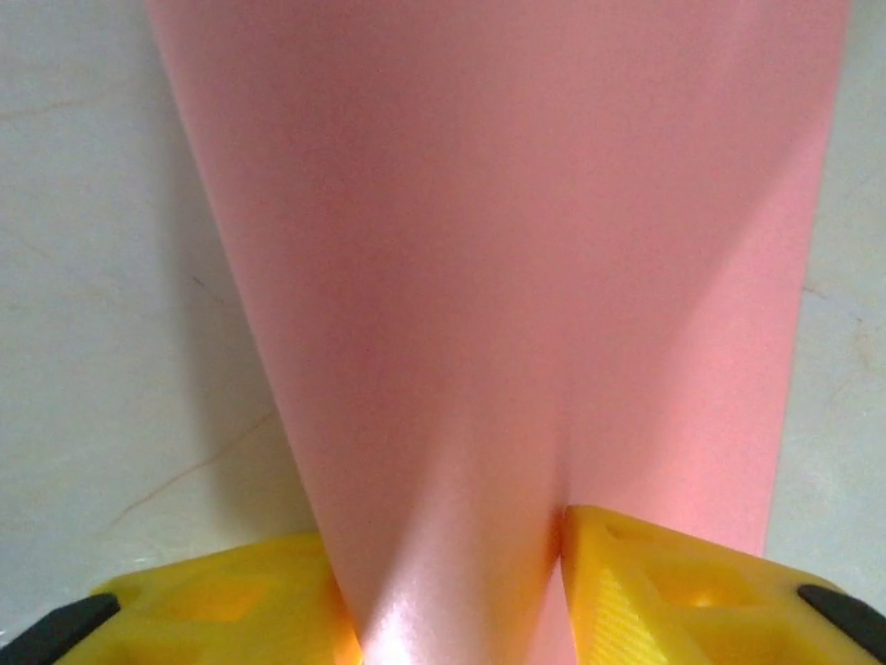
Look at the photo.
Under 3.8 inches from my fingertips to the paper seen at column 485, row 250? True or false? true
